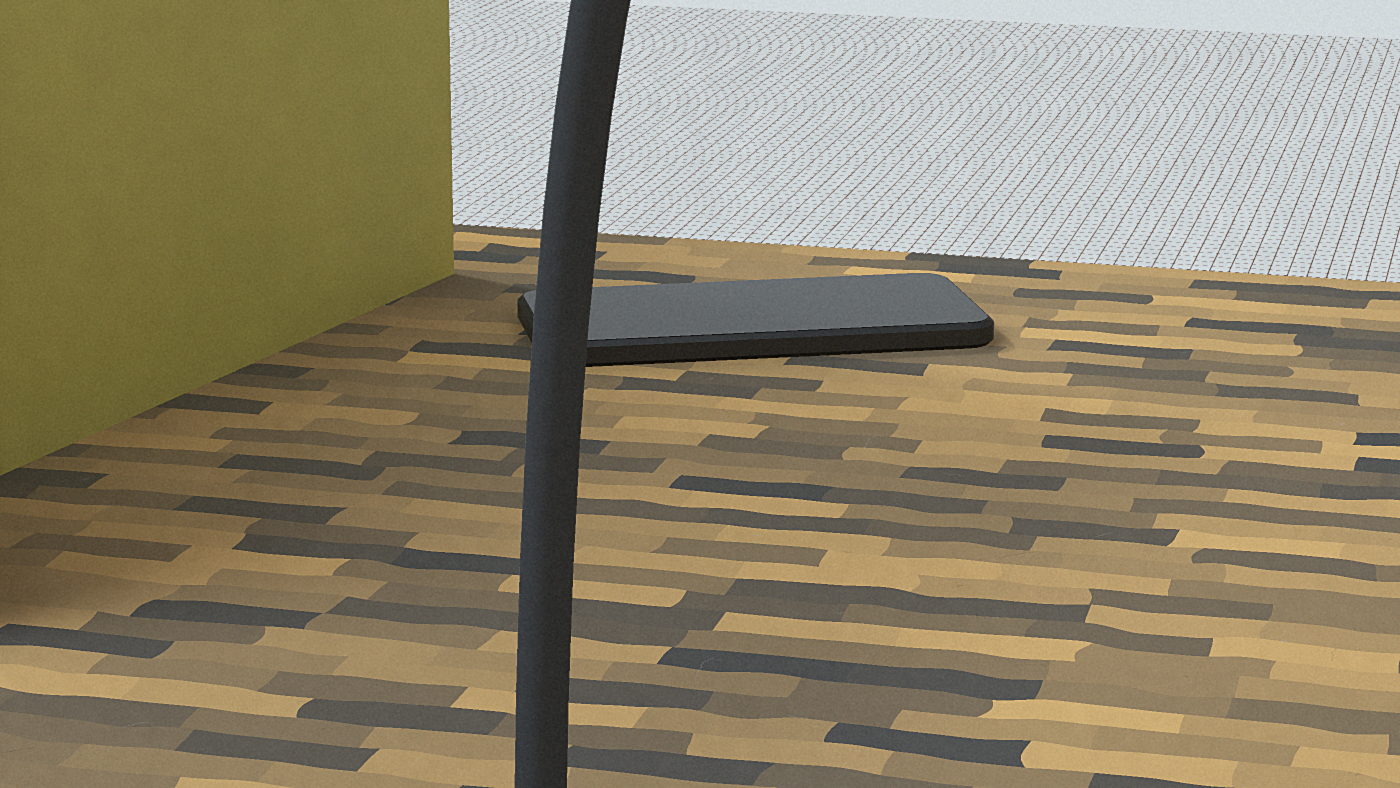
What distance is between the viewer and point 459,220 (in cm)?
403.3

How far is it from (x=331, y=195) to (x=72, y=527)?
0.21 meters

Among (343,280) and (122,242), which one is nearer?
(122,242)

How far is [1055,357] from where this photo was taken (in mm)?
1011

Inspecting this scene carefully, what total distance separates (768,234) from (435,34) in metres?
2.89

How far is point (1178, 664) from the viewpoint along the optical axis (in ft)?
2.48

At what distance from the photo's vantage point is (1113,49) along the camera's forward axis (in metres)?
5.18

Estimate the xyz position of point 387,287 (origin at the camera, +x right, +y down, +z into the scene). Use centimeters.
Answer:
(-10.0, -3.4, 107.2)

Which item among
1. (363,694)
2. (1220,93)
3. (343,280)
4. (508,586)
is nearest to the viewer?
(363,694)

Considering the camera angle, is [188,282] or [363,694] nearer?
[363,694]

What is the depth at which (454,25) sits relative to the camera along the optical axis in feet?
17.67

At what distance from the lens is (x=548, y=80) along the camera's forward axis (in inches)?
193.74

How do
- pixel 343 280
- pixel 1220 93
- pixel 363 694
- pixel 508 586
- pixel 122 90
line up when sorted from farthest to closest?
pixel 1220 93 → pixel 343 280 → pixel 122 90 → pixel 508 586 → pixel 363 694

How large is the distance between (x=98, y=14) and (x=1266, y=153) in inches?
143.27

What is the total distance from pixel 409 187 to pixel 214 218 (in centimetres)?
11.5

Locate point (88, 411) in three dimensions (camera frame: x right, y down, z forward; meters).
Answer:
(-0.170, 0.005, 0.927)

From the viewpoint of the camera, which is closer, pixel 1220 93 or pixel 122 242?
pixel 122 242

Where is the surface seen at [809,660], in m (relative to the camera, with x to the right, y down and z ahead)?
(0.025, 0.061, 0.759)

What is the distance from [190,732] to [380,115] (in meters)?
0.38

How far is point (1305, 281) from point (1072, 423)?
192mm

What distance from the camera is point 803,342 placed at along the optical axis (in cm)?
100.9

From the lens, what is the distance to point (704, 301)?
1043mm

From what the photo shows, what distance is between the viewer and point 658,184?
4.23m
